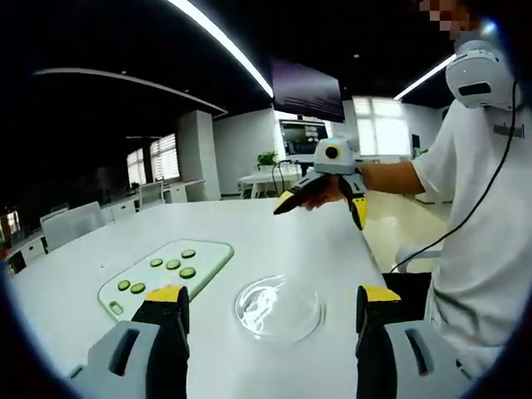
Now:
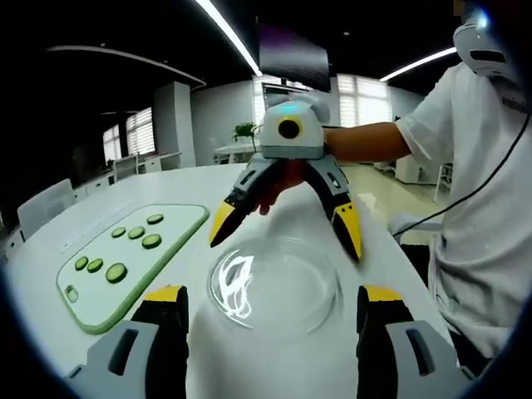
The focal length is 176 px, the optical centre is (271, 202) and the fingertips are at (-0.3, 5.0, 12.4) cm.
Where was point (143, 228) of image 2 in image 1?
[179, 261]
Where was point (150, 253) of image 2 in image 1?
[187, 282]
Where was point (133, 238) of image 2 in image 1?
[170, 269]
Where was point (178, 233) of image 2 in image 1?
[209, 268]
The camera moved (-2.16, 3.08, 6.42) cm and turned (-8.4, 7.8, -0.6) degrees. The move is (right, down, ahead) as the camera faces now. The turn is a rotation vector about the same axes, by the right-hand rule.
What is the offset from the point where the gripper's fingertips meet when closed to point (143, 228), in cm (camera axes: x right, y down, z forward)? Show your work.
Match in image 1: (179, 261)
Lens distortion: too large to triangulate
Estimated depth ≈ 22.4 cm
Right of the camera ≈ -20.4 cm
Down from the camera ≈ 4.1 cm
Offset = (right, down, depth) - fingertips = (-20.4, 4.1, 22.4) - (-0.3, 5.0, 12.4) = (-20.1, -0.9, 10.0) cm
Between the fingers? no
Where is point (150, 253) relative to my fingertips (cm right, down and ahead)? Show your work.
Match in image 1: (187, 282)
Lens distortion: too large to triangulate
Estimated depth ≈ 17.3 cm
Right of the camera ≈ -14.9 cm
Down from the camera ≈ 6.2 cm
Offset = (right, down, depth) - fingertips = (-14.9, 6.2, 17.3) - (-0.3, 5.0, 12.4) = (-14.6, 1.2, 4.9) cm
Between the fingers? no
